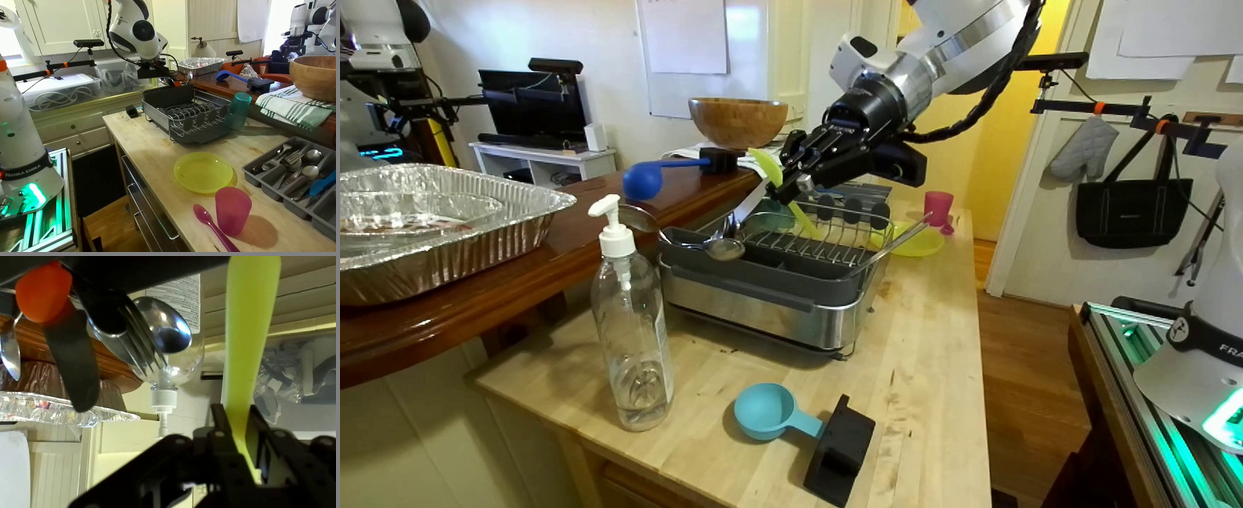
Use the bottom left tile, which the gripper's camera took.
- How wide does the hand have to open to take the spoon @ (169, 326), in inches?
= 1.0
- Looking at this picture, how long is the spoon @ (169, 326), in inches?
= 1.8
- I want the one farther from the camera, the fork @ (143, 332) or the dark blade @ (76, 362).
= fork
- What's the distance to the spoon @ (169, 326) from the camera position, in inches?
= 8.2
